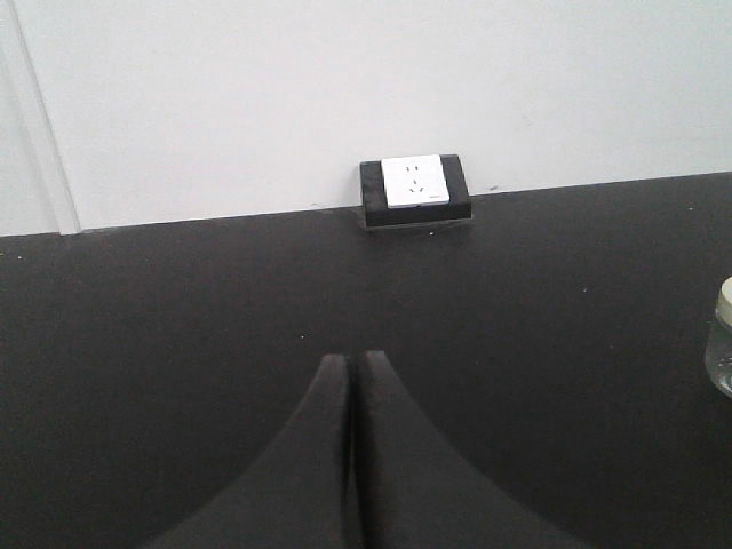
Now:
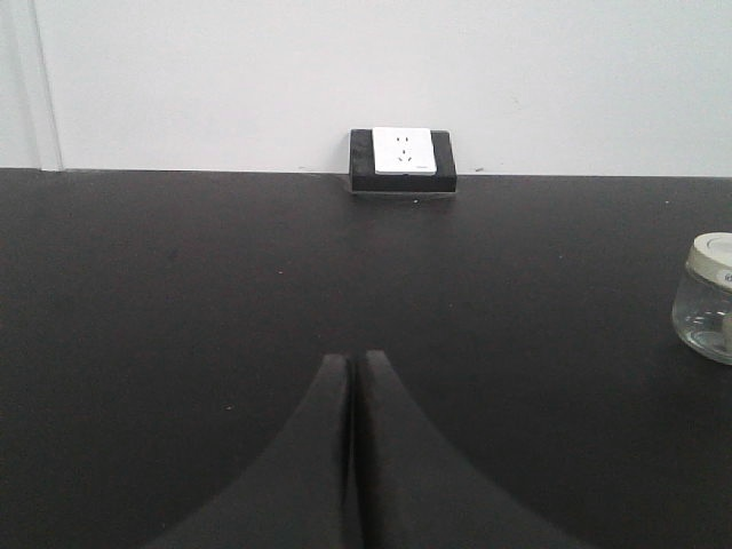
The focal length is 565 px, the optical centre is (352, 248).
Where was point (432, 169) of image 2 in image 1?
[445, 198]
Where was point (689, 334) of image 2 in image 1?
[722, 379]
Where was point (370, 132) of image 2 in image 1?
[379, 164]
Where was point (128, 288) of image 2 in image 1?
[152, 369]
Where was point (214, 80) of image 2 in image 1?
[219, 129]
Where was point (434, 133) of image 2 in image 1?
[443, 158]
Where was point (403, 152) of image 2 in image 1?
[414, 183]
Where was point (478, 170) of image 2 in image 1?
[492, 189]
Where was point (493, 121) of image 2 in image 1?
[503, 139]
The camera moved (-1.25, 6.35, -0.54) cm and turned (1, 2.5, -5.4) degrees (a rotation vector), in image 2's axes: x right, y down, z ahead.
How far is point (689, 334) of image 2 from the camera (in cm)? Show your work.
Same point in image 1: (722, 379)
Lens distortion: small
Without the rotation = (722, 379) rotated by (-1, -2.5, 5.4) degrees = (675, 418)
Disparity in y = 418 - 334 = 84 px
Pixels from centre = 418 - 248 = 170 px
Depth = (focal length * move down - pixels from centre * move ahead) / disparity = (565 * 6.35 - 170 * (-0.54)) / 84 = (3587.75 - (-91.8)) / 84 = 3679.55 / 84 = 43.8 cm
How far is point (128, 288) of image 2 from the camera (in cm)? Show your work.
Same point in image 1: (152, 369)
Lens distortion: small
Without the rotation = (152, 369) rotated by (-1, -2.5, 5.4) degrees = (112, 361)
Disparity in y = 361 - 288 = 73 px
Pixels from centre = 361 - 248 = 113 px
Depth = (focal length * move down - pixels from centre * move ahead) / disparity = (565 * 6.35 - 113 * (-0.54)) / 73 = (3587.75 - (-61.02)) / 73 = 3648.77 / 73 = 50.0 cm
